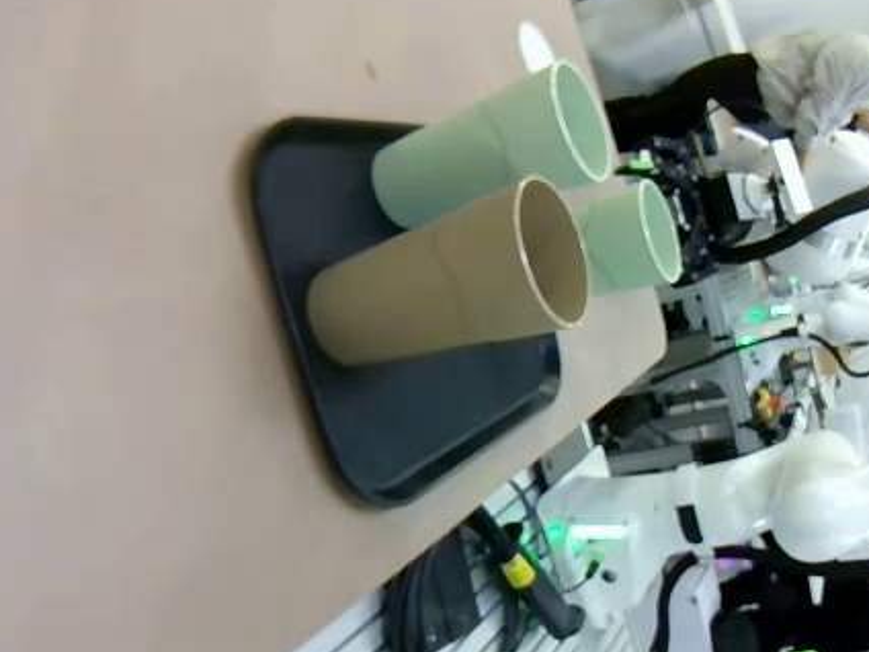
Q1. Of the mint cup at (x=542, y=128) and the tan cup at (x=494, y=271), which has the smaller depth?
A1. The tan cup is the nearer one.

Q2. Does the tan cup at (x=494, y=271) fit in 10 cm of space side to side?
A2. Yes

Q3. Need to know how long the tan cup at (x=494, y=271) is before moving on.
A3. 17.0 cm end to end.

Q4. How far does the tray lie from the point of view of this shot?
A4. The depth is 50.7 cm.

